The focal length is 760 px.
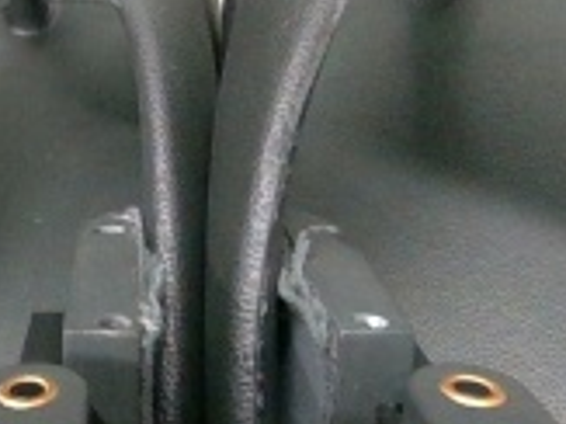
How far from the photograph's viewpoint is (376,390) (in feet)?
0.27

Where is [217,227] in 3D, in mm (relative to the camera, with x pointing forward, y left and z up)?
(96, 9, -2)

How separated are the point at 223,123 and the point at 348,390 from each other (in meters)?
0.04

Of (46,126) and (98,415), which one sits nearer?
(98,415)

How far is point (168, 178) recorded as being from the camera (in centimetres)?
10.1

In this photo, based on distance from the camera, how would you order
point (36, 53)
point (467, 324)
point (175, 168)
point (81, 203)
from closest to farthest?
point (175, 168) → point (467, 324) → point (81, 203) → point (36, 53)

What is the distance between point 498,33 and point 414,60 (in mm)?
20

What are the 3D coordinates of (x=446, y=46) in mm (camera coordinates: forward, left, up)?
(185, -36, 38)

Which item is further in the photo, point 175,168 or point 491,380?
point 175,168

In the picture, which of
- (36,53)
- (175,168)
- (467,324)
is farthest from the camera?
(36,53)

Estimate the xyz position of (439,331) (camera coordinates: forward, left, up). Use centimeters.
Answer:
(13.9, -2.7, -2.1)

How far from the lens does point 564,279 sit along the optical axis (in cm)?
14.6

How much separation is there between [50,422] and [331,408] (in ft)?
0.10

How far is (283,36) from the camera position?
0.10m

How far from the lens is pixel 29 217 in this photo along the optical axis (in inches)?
6.92

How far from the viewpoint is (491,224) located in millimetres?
159

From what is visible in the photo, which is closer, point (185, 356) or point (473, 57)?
point (185, 356)

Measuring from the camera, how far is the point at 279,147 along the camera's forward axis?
0.309ft

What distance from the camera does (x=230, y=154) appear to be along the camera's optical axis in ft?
0.32

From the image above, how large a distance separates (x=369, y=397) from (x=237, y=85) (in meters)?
0.05

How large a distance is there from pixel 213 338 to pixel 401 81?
0.349ft

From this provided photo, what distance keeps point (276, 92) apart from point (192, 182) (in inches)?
0.69

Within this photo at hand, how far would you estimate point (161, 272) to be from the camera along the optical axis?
92 millimetres
